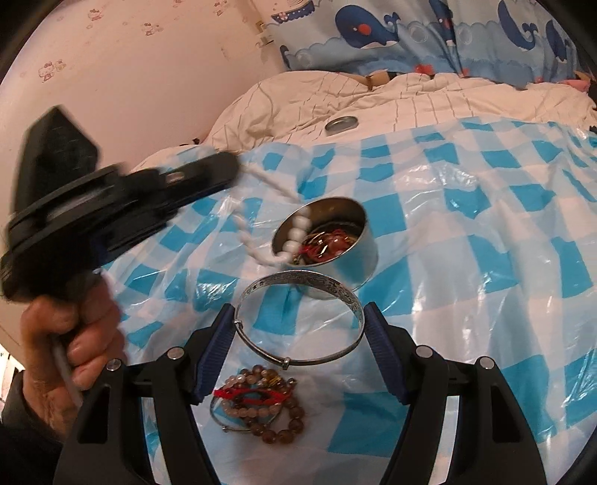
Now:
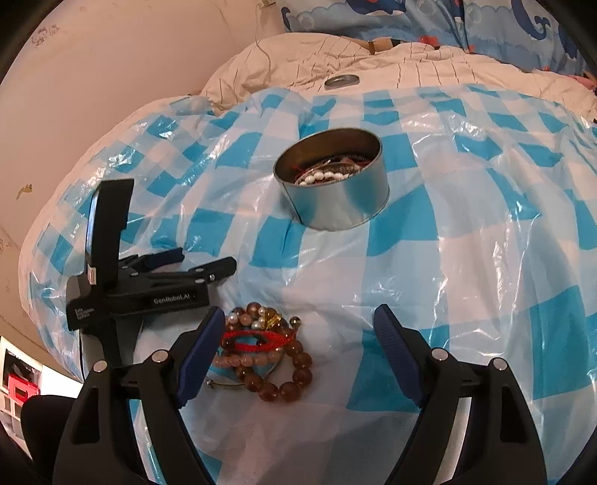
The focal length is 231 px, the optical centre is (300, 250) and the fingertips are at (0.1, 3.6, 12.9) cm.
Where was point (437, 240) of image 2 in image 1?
[413, 313]
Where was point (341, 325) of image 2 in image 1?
[328, 387]
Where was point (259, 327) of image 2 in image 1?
[262, 386]
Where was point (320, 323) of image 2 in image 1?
[311, 385]
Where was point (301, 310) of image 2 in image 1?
[297, 373]
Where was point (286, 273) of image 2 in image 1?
[286, 339]
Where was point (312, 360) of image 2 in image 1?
[304, 413]
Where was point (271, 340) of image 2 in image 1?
[272, 396]
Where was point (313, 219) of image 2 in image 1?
[309, 289]
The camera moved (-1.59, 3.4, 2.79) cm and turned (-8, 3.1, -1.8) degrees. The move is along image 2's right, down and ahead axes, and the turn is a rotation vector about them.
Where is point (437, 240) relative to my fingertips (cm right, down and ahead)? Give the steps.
Same point in image 1: (413, 313)
Lens distortion: too large to triangulate
Estimated depth ≈ 13.0 cm
Right of the camera ≈ 8.8 cm
Down from the camera ≈ -0.6 cm
Offset = (right, down, depth) − fingertips = (8.8, -0.6, 13.0) − (0.1, 3.6, 12.9) = (8.7, -4.2, 0.1) cm
Between the fingers? no
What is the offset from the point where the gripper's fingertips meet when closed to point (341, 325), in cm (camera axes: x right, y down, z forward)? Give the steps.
Same point in image 1: (328, 387)
Lens distortion: significant, but it mostly cancels in the depth
Corrected for the turn = (328, 387) rotated by (8, -3.1, 1.8) degrees = (310, 347)
Shift in x = 310 − 341 = -31 px
Pixels from centre = 310 − 300 = 10 px
Depth = (focal length × move right − pixels from centre × move ahead) / shift = (231 × (-1.59) − 10 × 2.79) / (-31) = (-367.29 − 27.9) / (-31) = -395.19 / (-31) = 12.7 cm
Right of the camera ≈ 2.4 cm
Down from the camera ≈ 4.4 cm
Offset = (right, down, depth) − fingertips = (2.4, 4.4, 12.7) − (0.1, 3.6, 12.9) = (2.3, 0.8, -0.2) cm
Between the fingers? maybe
